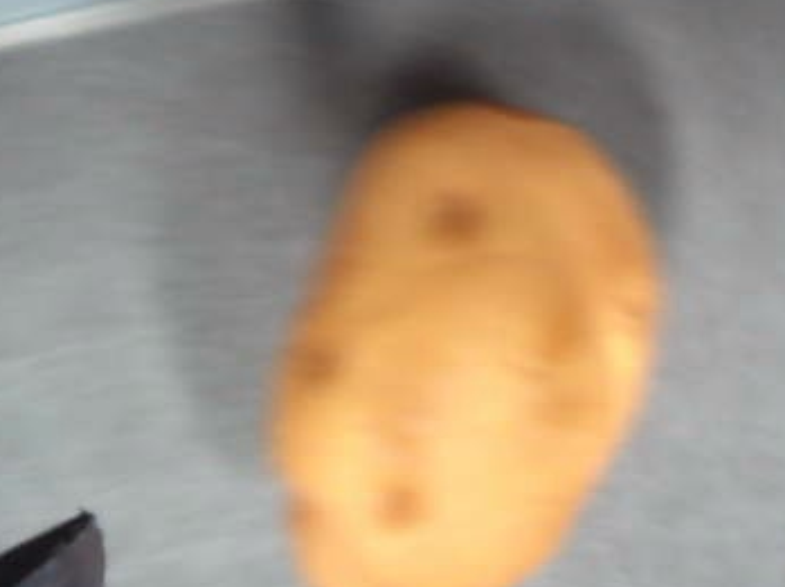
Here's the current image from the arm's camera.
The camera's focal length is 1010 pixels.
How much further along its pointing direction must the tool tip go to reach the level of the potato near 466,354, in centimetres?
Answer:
It's 4.7 centimetres.
